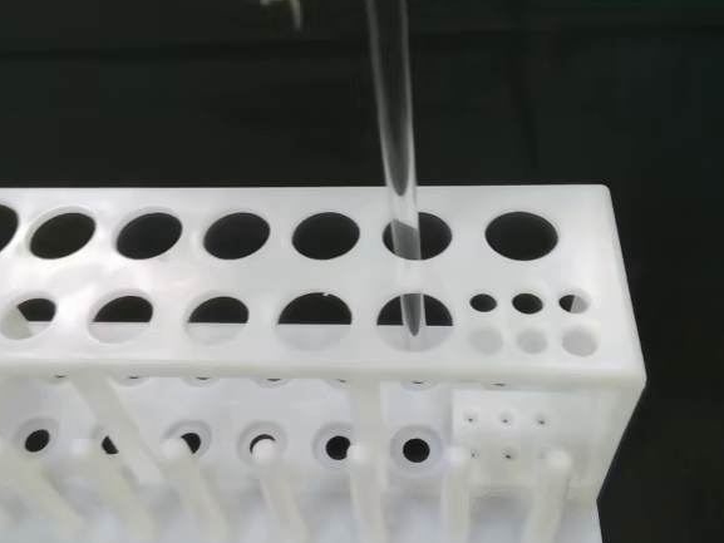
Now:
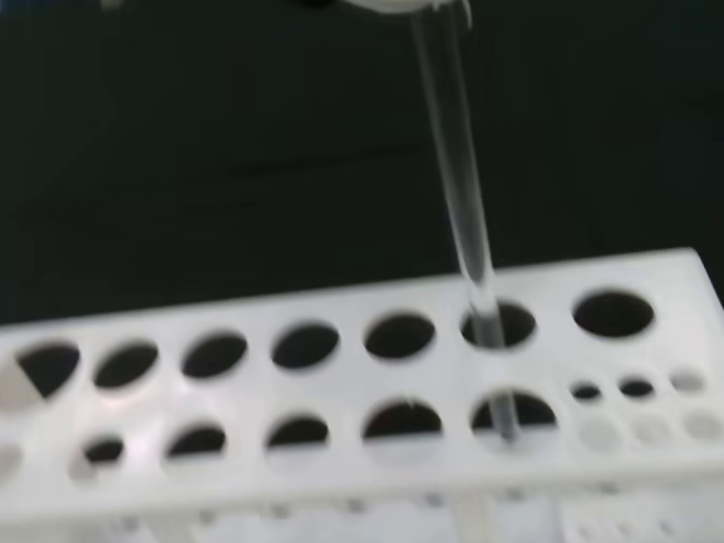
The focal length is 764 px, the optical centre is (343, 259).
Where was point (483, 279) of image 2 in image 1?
[406, 194]
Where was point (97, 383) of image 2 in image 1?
[33, 247]
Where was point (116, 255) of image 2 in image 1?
[61, 120]
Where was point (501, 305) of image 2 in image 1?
[421, 218]
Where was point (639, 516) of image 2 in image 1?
[520, 414]
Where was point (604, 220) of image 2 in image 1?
[540, 143]
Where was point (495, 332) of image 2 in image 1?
[412, 242]
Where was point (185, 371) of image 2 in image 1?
[118, 246]
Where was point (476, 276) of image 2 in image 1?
[400, 191]
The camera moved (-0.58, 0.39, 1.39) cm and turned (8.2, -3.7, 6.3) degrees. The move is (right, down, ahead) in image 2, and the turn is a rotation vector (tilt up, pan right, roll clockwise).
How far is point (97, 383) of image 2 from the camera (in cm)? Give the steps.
In image 1: (33, 247)
Lens distortion: small
Without the rotation = (33, 247) rotated by (-8.2, 3.7, -6.3) degrees = (93, 387)
Shift in x = 93 − 97 = -4 px, too small to triangulate
Depth ≈ 24.3 cm
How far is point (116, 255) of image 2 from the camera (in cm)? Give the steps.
In image 1: (61, 120)
Lens distortion: small
Without the rotation = (61, 120) rotated by (-8.2, 3.7, -6.3) degrees = (112, 260)
Shift in y = 260 − 255 = 5 px, too small to triangulate
Depth ≈ 42.8 cm
